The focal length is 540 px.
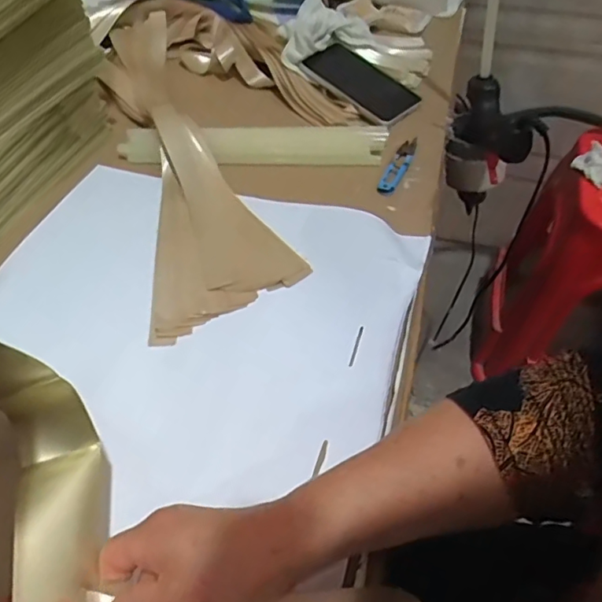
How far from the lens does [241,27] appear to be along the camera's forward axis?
0.775m

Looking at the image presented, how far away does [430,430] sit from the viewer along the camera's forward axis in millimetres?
335

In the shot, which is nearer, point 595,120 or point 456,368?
point 595,120

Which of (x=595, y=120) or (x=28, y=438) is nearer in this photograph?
(x=28, y=438)

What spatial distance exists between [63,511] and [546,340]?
1067 millimetres

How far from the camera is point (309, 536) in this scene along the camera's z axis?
300 mm

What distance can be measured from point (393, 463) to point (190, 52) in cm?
69.3

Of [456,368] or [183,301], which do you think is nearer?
[183,301]

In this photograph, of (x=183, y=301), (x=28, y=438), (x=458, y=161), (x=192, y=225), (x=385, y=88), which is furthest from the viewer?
(x=385, y=88)

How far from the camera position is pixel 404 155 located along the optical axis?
65.2 cm

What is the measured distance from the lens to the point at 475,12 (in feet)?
3.309

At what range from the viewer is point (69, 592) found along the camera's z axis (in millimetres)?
309

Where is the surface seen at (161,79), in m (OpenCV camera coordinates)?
(-0.195, -0.309, 0.758)

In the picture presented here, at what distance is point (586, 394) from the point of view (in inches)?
12.83

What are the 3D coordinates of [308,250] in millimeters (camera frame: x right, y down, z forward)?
(8, -50, 542)

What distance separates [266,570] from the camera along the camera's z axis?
29.5cm

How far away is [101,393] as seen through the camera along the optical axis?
0.459 metres

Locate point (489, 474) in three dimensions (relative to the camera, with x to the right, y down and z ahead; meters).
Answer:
(0.111, 0.103, 0.321)

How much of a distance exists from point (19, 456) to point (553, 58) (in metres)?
1.357

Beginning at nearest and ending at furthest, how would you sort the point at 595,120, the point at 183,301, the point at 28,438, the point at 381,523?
the point at 381,523, the point at 28,438, the point at 183,301, the point at 595,120

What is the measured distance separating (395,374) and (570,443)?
6.03 inches

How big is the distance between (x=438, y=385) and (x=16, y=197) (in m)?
0.965

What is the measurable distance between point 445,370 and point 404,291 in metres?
0.884
